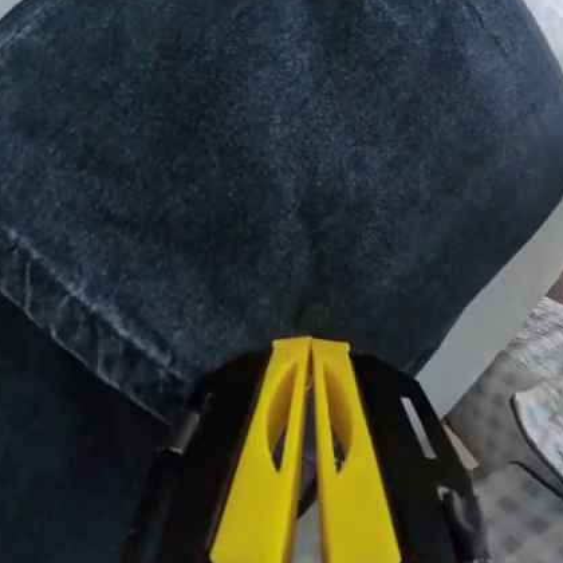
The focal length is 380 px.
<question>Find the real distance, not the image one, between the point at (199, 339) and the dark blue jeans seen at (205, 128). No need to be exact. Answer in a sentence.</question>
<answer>The actual distance between the point at (199, 339) and the dark blue jeans seen at (205, 128) is close to 0.08 m.</answer>
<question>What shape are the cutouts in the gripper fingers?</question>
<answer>They're elongated ovals, pointed at the ends.</answer>
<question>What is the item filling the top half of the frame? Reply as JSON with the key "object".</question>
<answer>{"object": "dark blue denim garment"}</answer>
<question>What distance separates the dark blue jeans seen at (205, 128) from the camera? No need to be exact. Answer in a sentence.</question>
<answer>In this image, the depth of the dark blue jeans seen at (205, 128) is roughly 0.14 m.</answer>
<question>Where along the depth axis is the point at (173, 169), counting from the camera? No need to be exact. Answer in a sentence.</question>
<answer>In camera coordinates, the point at (173, 169) has a depth of 0.14 m.</answer>
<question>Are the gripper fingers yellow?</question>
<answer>Yes, both fingers are bright yellow.</answer>
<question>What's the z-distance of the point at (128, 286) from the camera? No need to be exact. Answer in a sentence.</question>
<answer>The camera's distance to the point at (128, 286) comes out to 0.14 m.</answer>
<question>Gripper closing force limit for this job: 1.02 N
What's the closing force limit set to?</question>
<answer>1.02 N</answer>
